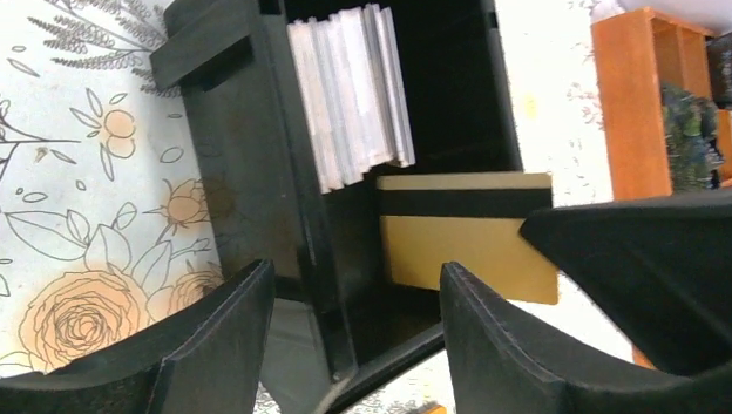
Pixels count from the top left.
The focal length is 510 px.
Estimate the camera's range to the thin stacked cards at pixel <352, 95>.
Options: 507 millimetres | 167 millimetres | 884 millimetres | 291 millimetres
167 millimetres
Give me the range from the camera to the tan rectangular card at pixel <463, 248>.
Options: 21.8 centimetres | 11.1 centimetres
21.8 centimetres
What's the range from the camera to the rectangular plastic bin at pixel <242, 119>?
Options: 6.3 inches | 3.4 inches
6.3 inches
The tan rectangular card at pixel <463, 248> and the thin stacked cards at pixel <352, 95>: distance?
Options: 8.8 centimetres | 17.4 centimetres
8.8 centimetres
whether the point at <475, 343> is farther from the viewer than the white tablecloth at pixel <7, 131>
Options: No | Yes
No
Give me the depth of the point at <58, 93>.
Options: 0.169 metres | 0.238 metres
0.169 metres
